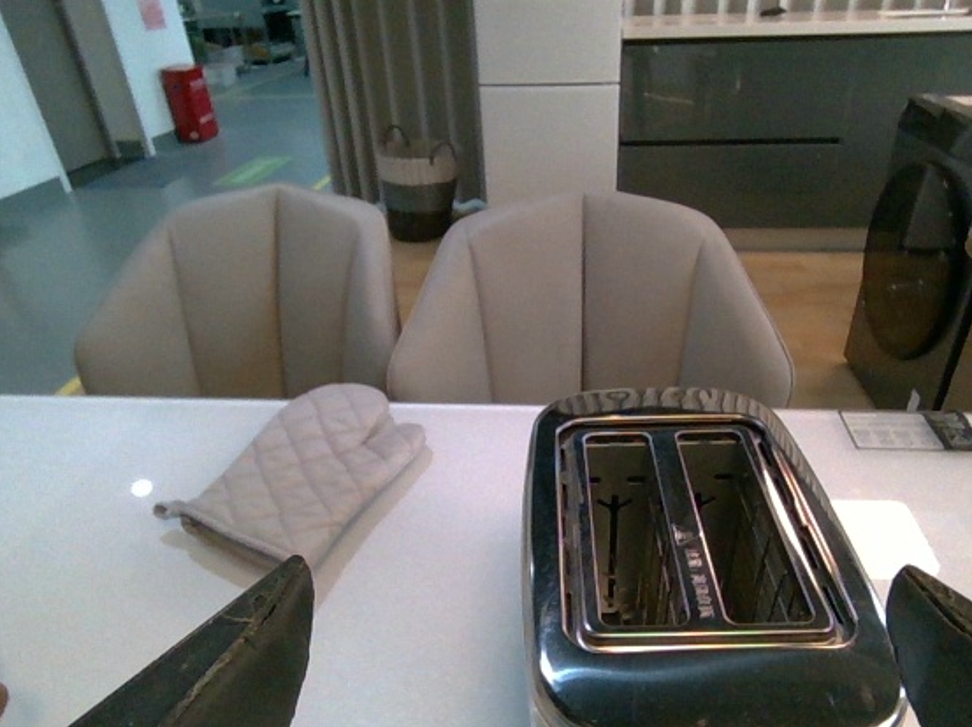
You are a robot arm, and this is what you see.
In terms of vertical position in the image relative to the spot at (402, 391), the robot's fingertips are further down.
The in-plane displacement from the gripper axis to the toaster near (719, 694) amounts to 5.8 centimeters to the right and 14.7 centimeters down.
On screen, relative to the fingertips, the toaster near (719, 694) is lower.
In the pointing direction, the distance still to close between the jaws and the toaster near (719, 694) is 10.1 centimeters.
